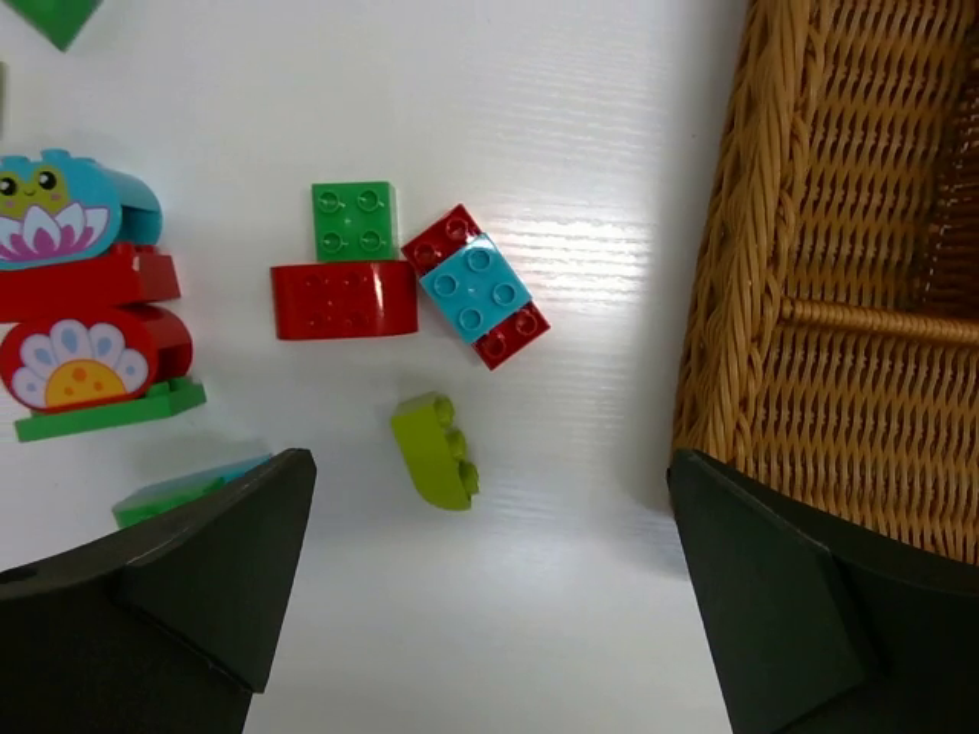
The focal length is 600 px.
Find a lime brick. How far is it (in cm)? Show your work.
Position in the image: (433, 444)
Edge pixels: (407, 466), (466, 444)
Apparent size = √((466 - 407)² + (466 - 444)²) = 63 px
Physical size ≈ 2.7 cm
Depth = focal length · physical size / apparent size = 600 · 2.7 / 63 = 25.7 cm
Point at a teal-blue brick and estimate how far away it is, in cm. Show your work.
Position in the image: (474, 286)
Edge pixels: (443, 313), (508, 265)
Apparent size = √((508 - 443)² + (313 - 265)²) = 81 px
Physical size ≈ 3.1 cm
Depth = focal length · physical size / apparent size = 600 · 3.1 / 81 = 23.0 cm
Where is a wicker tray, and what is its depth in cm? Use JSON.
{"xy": [823, 386], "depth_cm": 27.2}
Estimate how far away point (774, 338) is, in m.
0.272
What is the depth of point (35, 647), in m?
0.060
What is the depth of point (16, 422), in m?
0.238
